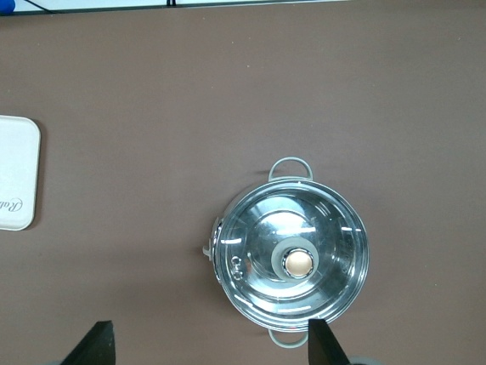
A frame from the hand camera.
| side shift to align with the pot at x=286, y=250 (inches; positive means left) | -4 |
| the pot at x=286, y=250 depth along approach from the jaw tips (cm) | 30 |
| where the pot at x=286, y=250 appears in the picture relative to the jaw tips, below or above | above |
